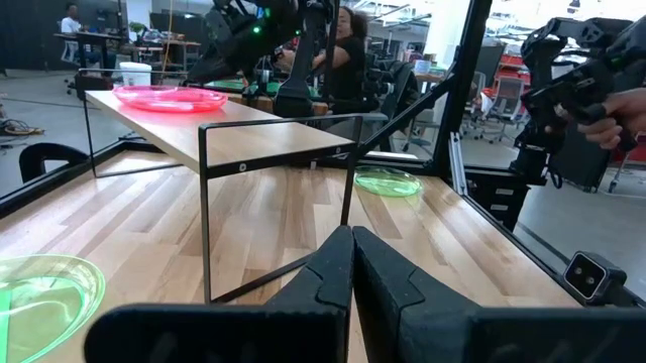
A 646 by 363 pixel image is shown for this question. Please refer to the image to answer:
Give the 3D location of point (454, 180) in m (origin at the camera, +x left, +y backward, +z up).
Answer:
(-0.286, -0.720, 0.006)

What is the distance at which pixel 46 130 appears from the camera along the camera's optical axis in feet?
11.205

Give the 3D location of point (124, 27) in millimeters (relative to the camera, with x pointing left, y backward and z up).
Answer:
(2656, -4278, 2070)

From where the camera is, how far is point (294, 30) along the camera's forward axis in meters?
0.544

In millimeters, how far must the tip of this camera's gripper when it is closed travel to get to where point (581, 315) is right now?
77

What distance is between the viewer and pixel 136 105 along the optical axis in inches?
17.75

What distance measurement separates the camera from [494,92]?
459.4 cm

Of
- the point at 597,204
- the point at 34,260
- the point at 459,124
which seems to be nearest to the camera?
the point at 34,260

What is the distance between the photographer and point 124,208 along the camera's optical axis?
484 millimetres

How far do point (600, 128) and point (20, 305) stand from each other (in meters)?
0.736

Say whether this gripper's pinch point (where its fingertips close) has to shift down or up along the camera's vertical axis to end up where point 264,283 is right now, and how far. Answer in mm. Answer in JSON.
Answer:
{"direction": "down", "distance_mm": 93}

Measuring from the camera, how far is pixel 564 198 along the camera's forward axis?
324.6 cm

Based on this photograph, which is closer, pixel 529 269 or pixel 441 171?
pixel 529 269

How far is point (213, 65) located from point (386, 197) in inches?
15.34

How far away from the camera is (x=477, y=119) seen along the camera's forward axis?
474.9 cm

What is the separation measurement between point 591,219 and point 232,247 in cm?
343.9

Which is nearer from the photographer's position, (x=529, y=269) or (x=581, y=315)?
(x=581, y=315)

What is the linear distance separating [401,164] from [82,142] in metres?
3.591

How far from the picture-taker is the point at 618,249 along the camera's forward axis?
2.351 meters

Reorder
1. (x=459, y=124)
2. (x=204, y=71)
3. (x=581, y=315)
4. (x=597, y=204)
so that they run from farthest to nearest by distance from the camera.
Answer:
(x=597, y=204) > (x=459, y=124) > (x=204, y=71) > (x=581, y=315)

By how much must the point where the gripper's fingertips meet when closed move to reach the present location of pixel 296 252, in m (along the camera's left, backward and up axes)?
(0.048, -0.320, -0.071)

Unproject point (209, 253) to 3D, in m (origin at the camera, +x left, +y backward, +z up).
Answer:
(0.105, -0.294, -0.063)

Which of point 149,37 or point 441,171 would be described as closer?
point 441,171

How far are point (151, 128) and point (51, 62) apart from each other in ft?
19.028

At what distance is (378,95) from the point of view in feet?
5.747

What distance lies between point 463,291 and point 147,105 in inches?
18.95

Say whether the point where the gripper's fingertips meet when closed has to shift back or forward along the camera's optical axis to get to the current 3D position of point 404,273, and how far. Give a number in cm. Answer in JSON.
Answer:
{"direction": "back", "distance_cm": 3.9}
